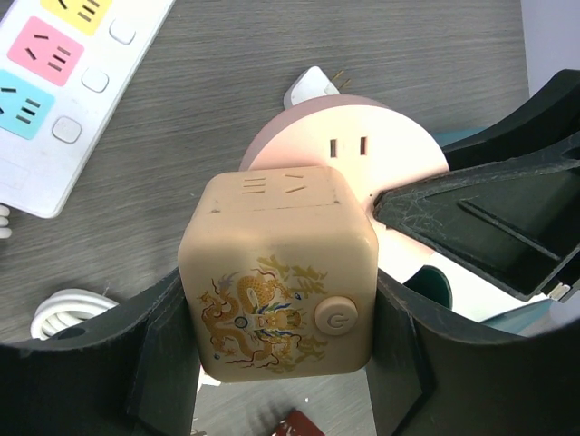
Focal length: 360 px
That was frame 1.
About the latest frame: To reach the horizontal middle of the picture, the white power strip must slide right.
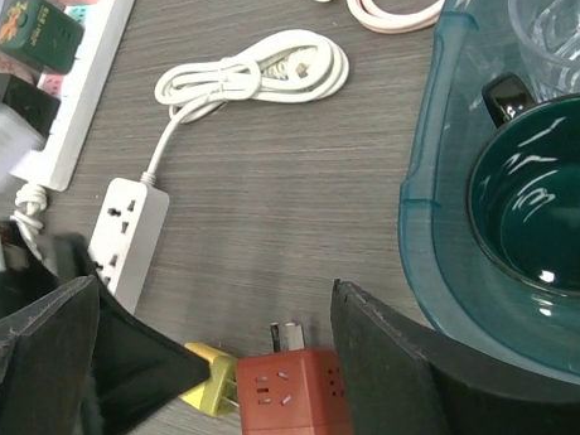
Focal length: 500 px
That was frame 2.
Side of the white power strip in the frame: left.
